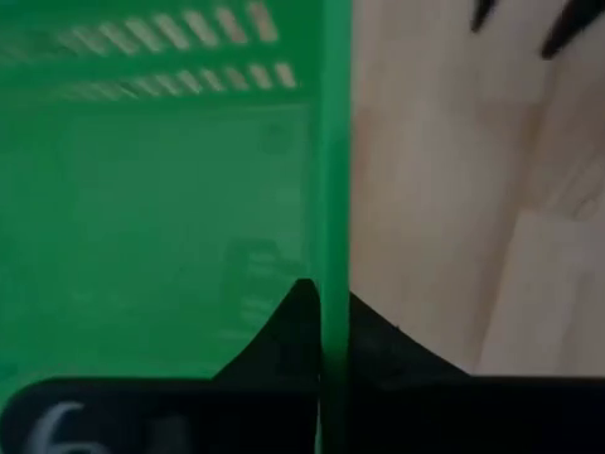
The camera depth at the spot at pixel 22,419 is 1.3 inches.
The actual distance between the spot at pixel 514,294 and the spot at pixel 437,61 is close to 7.1 inches.
Going straight from the spot at pixel 537,271 to the spot at pixel 361,186 covers 5.5 inches.
The camera sees the spot at pixel 437,61 at a depth of 12.4 inches.
The distance from the camera to the spot at pixel 361,186 is 12.9 inches.
Looking through the camera, the spot at pixel 507,162 is about 11.8 inches away.
The spot at pixel 537,271 is at a depth of 11.5 inches.
